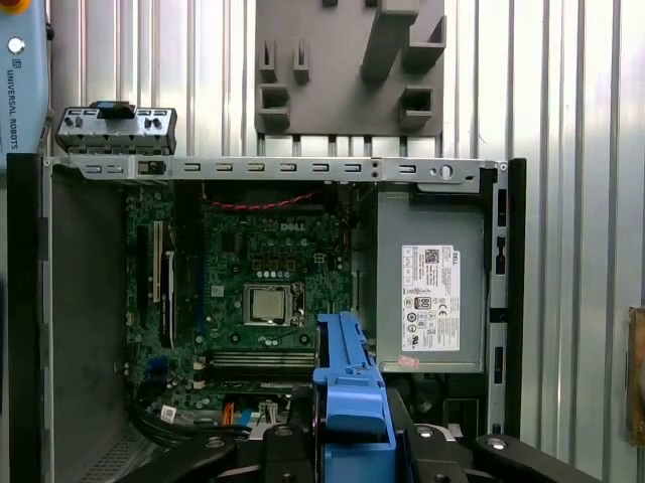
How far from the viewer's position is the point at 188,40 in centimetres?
44.1

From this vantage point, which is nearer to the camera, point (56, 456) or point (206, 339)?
point (56, 456)

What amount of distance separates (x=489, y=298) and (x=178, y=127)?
14.33 inches

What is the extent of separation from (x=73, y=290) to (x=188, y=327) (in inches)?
4.31

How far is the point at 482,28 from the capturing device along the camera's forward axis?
0.444 meters

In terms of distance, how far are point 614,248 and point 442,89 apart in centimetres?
26.6

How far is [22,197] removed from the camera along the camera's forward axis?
10.72 inches

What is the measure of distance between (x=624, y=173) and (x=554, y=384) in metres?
0.254

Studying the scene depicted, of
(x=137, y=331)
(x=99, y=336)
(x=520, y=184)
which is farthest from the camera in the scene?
(x=137, y=331)

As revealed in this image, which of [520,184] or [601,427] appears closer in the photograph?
[520,184]

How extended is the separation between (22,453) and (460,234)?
0.345 meters

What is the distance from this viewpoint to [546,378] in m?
0.452

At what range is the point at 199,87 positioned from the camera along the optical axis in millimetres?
442

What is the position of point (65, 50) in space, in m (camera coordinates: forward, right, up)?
(0.440, -0.288, 0.219)

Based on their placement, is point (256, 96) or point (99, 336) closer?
point (99, 336)

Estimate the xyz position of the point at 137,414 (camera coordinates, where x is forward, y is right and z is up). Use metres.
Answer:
(0.380, -0.178, -0.161)

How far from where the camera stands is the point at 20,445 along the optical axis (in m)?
0.276

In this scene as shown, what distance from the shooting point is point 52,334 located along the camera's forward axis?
28.1cm

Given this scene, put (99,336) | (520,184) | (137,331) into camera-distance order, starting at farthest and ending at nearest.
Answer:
(137,331)
(99,336)
(520,184)

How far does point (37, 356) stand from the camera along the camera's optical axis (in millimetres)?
277

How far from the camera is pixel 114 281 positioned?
407 millimetres

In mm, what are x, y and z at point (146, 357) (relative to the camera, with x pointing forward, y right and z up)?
(430, -191, -121)

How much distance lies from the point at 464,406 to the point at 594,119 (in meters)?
0.366
